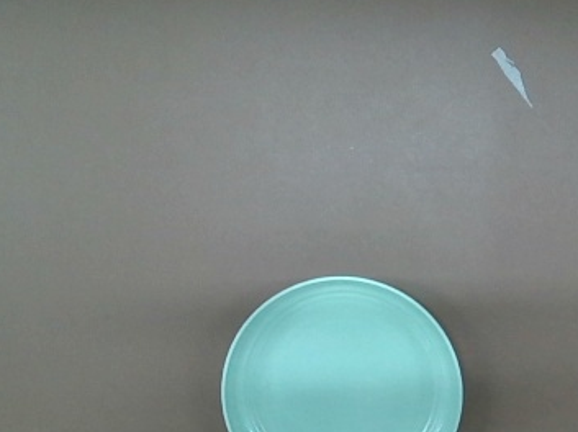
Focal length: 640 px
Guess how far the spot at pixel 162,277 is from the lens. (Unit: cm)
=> 55.6 cm
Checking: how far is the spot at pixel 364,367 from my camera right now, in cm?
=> 52.7 cm
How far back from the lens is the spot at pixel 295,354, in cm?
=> 53.6 cm
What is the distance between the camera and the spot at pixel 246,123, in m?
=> 0.542 m
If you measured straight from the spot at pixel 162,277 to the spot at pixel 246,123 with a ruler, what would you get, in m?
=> 0.148 m
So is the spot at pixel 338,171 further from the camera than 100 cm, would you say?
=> no
